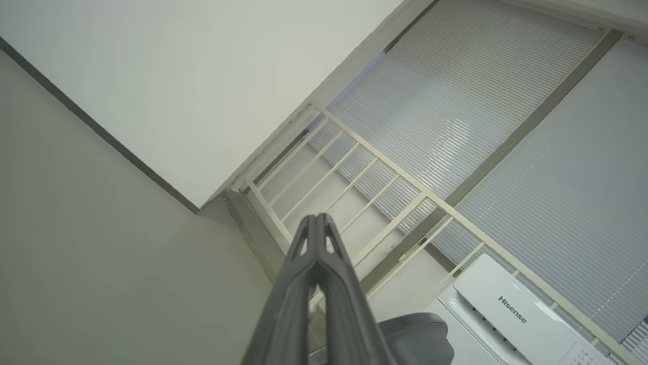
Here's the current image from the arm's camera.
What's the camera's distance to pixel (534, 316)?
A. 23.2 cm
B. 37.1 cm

B. 37.1 cm

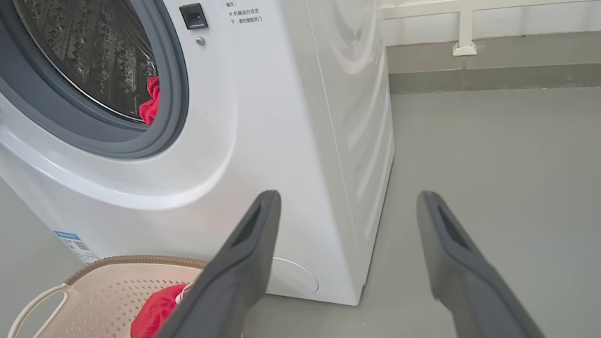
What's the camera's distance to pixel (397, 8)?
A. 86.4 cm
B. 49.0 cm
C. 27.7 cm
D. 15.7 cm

A. 86.4 cm

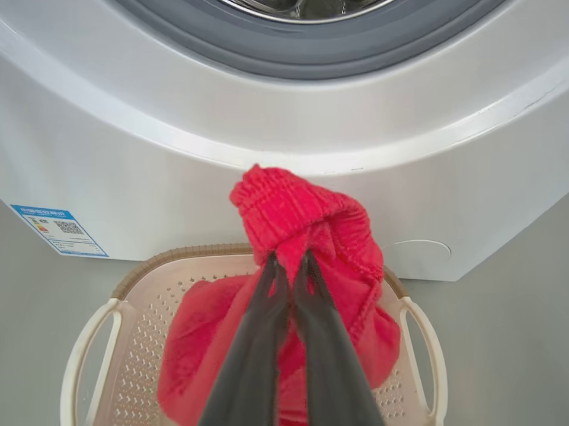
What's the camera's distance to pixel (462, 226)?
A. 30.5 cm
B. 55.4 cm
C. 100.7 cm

A. 30.5 cm

